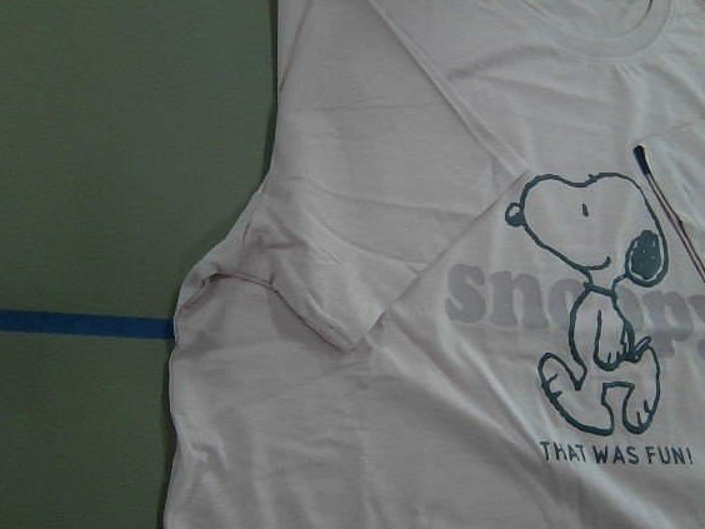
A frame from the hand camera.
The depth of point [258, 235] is 31.5 cm.
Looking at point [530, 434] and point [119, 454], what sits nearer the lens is point [119, 454].
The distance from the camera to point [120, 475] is 26.9 cm.
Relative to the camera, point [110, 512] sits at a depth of 26.4 cm.
